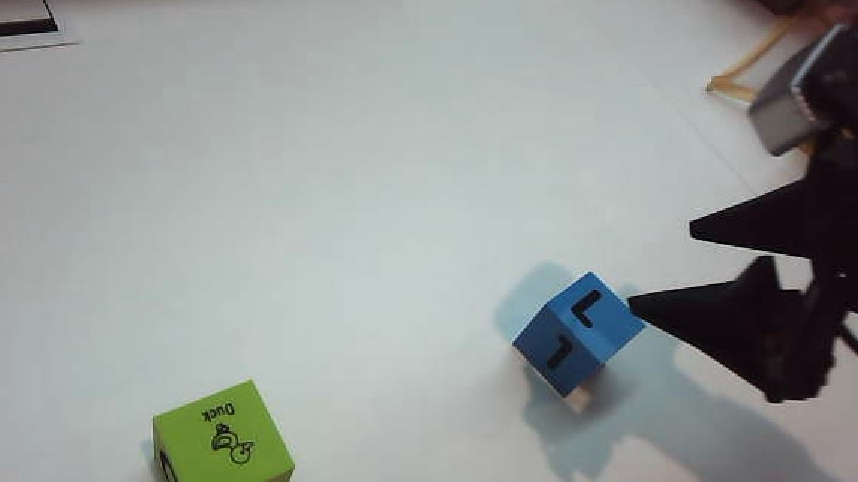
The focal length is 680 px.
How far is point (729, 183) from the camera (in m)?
0.64
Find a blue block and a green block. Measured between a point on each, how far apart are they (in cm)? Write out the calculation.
Blue block: at (583, 325), depth ≈ 42.2 cm
Green block: at (223, 460), depth ≈ 32.0 cm
Gap across the image ≈ 20.7 cm
Depth gap = 42.2 - 32.0 = 10.2 cm
Distance = √(gap across the image² + depth gap²) = √(20.7² + 10.2²) = 23.1 cm
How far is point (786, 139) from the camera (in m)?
0.28
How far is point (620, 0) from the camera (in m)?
0.77
